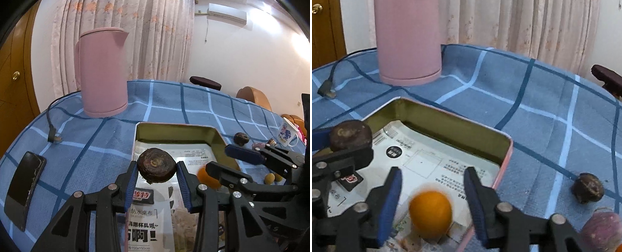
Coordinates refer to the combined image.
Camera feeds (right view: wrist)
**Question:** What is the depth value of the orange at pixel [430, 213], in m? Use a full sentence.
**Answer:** In camera coordinates, the orange at pixel [430, 213] has a depth of 0.111 metres.

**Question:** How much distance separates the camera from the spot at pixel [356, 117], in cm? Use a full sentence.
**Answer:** Looking through the camera, the spot at pixel [356, 117] is about 24.3 centimetres away.

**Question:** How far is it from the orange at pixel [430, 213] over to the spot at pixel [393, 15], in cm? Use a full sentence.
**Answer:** The orange at pixel [430, 213] and the spot at pixel [393, 15] are 31.0 centimetres apart.

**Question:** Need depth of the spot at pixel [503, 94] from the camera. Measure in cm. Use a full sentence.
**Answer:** The distance from the camera to the spot at pixel [503, 94] is 34.6 centimetres.

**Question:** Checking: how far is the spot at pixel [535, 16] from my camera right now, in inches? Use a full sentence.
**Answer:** Seen from the camera, the spot at pixel [535, 16] lies at a depth of 46.7 inches.

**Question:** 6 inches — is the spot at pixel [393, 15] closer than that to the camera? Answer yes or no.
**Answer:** no

